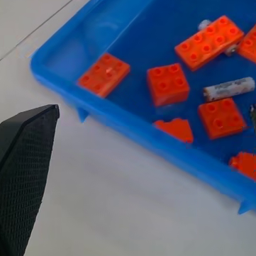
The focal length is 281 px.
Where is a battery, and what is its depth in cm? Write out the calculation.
Pixel: (228, 88)
Edges: (204, 95), (255, 82)
Size in the image = √((255 - 204)² + (95 - 82)²) = 53 px
Physical size ≈ 4.8 cm
Distance from the camera = focal length · physical size / size in the image = 281 · 4.8 / 53 = 25.4 cm
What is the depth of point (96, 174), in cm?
22.3
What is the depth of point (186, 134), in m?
0.222
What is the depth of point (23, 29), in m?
0.308
